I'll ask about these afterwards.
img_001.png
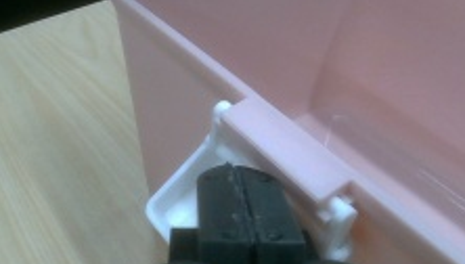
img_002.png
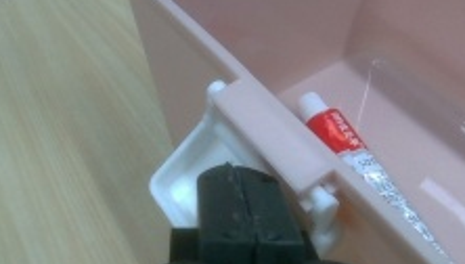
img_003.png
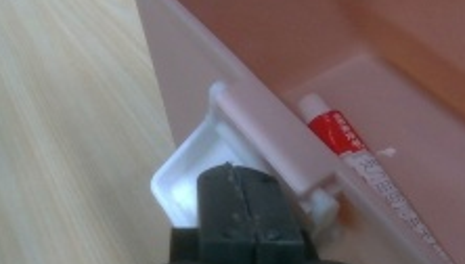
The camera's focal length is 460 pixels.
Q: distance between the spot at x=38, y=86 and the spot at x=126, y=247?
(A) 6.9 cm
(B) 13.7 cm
(B) 13.7 cm
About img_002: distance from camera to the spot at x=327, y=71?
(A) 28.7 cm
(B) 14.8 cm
(A) 28.7 cm
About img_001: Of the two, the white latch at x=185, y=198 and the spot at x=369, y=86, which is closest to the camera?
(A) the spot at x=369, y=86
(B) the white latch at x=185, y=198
(B) the white latch at x=185, y=198
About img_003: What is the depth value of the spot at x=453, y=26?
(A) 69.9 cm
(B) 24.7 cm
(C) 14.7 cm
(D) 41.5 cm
(B) 24.7 cm
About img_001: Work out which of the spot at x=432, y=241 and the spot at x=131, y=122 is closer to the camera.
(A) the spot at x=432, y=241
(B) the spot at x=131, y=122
(A) the spot at x=432, y=241
